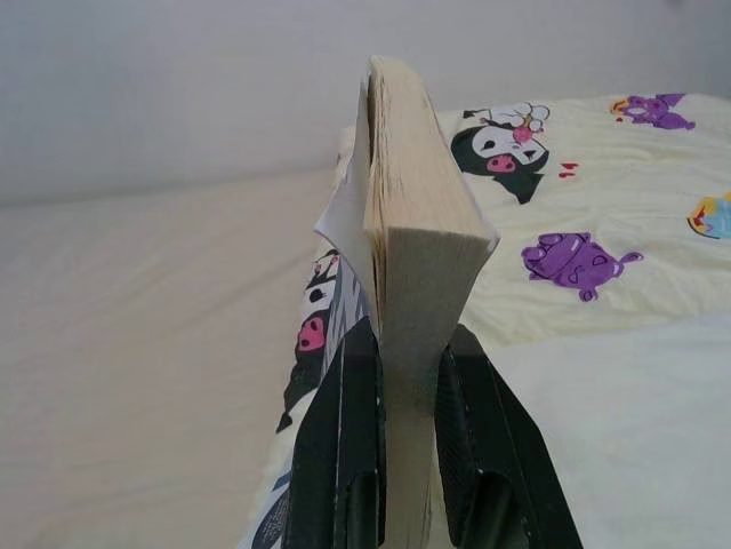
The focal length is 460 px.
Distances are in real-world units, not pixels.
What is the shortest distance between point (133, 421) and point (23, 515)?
0.104 m

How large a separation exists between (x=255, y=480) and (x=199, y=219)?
56.1cm

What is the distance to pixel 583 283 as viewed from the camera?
0.468 m

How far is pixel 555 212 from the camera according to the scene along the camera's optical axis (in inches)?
22.57

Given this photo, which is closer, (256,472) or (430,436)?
(430,436)

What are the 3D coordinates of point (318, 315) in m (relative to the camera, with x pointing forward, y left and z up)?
(0.471, 0.048, -0.046)

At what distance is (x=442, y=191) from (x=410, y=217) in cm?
1.1

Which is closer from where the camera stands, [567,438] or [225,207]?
[567,438]

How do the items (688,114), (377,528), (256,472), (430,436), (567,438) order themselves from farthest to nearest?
(688,114)
(256,472)
(567,438)
(430,436)
(377,528)

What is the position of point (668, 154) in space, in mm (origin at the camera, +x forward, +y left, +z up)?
(615, -406, 153)

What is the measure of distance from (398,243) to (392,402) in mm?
35

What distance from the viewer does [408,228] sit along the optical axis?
0.231 feet

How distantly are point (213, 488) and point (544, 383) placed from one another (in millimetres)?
272

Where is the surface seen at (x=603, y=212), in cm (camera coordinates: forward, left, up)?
(54.6, -28.2, 6.8)

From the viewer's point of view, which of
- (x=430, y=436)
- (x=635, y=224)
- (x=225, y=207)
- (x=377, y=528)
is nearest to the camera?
(x=377, y=528)

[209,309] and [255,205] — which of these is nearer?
[209,309]

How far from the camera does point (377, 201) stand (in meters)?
0.077

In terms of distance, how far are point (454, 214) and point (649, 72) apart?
99.2 centimetres

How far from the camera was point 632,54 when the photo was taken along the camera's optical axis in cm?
83.6

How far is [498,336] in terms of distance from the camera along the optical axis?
0.411 metres

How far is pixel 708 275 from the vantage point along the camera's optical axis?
42.4 cm

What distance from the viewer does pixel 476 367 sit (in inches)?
3.13

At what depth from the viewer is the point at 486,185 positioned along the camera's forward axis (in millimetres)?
661
